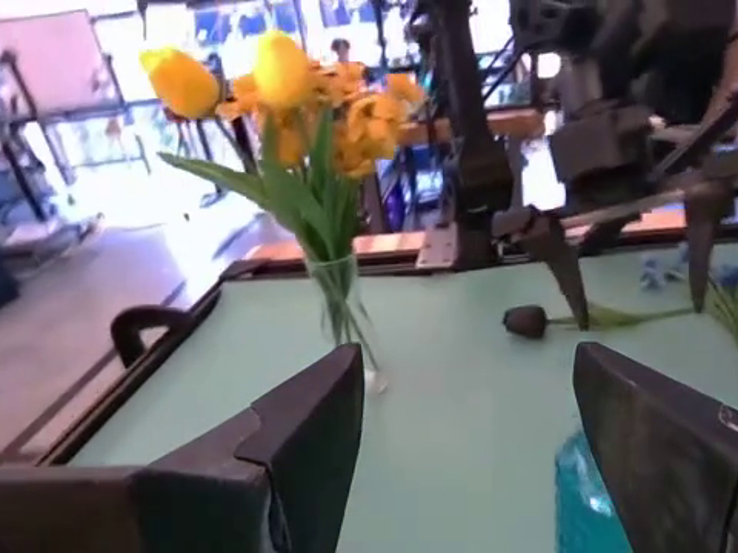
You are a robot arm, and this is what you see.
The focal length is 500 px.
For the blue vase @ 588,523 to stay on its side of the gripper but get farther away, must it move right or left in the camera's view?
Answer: Right.
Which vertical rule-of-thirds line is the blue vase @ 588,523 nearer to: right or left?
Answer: Right.
